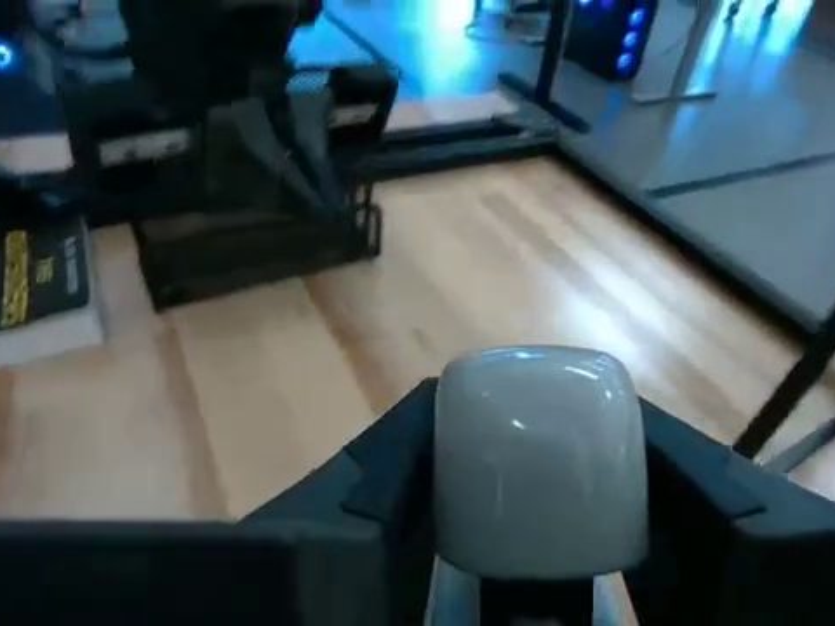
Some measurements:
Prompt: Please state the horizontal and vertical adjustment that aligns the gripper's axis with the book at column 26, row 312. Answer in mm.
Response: 297 millimetres to the left / 70 millimetres down

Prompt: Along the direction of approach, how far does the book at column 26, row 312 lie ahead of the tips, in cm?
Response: roughly 23.6 centimetres

